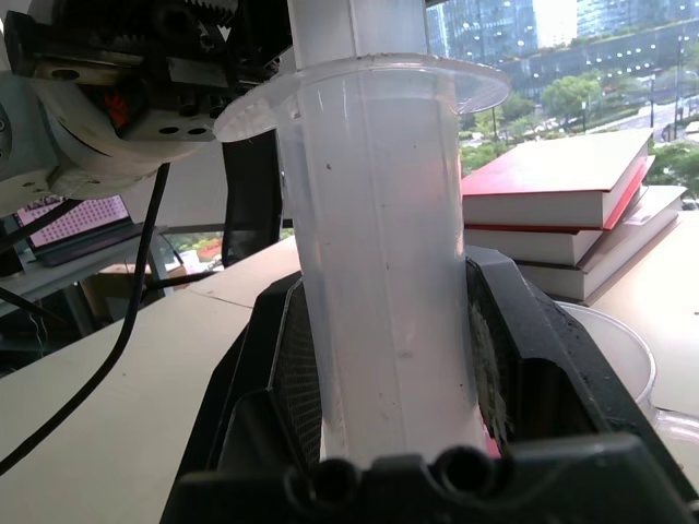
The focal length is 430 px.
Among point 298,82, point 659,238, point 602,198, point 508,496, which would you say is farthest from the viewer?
point 659,238

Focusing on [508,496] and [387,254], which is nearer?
[508,496]

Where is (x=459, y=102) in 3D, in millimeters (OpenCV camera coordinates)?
(24, -33, 89)

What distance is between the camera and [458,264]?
8.4 centimetres

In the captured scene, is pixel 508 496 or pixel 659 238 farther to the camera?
pixel 659 238

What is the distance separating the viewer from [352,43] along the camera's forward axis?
0.077 m

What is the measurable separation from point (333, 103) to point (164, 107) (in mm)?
77

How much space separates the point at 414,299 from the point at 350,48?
0.047 m

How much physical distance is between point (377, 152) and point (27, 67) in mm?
102

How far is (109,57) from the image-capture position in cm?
11.8

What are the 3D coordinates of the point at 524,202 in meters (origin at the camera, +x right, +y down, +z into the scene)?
(0.156, -0.051, 0.372)

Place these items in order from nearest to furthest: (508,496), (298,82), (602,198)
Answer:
1. (508,496)
2. (298,82)
3. (602,198)

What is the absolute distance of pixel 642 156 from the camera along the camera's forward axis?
0.432m

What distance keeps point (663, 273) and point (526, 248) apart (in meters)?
0.158

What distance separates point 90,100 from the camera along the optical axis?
0.496 feet

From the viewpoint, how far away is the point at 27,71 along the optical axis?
114mm

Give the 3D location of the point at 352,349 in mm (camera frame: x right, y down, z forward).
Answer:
(1, 17, 83)

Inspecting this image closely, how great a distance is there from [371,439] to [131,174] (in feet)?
0.591

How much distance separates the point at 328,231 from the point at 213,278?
0.616m

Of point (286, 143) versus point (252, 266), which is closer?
point (286, 143)

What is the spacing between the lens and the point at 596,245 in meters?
0.405

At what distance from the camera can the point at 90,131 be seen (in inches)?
6.43

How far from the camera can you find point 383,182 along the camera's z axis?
0.249 feet
